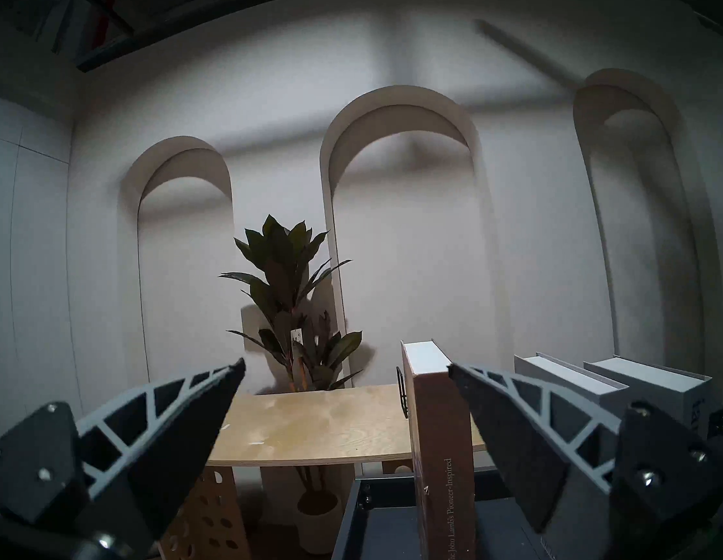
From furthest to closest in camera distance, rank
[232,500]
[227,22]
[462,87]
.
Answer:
1. [227,22]
2. [462,87]
3. [232,500]

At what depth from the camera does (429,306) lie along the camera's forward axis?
1.650 metres

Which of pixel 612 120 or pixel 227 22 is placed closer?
pixel 612 120

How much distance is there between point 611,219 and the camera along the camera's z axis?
1553 mm

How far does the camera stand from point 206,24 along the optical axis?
169.2cm

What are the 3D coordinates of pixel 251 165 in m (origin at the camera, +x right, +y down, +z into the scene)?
(-0.578, -0.606, 1.602)

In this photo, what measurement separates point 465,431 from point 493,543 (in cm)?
26.7

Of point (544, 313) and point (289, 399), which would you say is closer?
point (289, 399)

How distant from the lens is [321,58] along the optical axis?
159.1 cm

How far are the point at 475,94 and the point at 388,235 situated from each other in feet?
2.744

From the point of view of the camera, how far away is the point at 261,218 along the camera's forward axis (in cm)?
158.0

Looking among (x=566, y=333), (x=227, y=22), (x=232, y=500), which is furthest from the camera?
(x=227, y=22)

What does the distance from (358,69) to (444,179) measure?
2.423ft

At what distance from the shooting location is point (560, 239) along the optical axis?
1.404m

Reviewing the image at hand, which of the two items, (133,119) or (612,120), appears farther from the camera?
(133,119)

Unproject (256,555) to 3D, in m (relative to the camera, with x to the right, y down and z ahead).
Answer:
(-0.484, 1.288, 1.257)

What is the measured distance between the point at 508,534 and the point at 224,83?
2.181 m

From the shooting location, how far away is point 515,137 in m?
1.451

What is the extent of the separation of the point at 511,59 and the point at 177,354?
2502mm

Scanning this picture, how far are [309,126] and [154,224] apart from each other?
117.1 cm

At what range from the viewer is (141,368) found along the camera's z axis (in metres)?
1.773

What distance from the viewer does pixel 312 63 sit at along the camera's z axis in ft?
5.233

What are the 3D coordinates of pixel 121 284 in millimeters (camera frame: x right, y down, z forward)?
(-1416, 25, 1699)
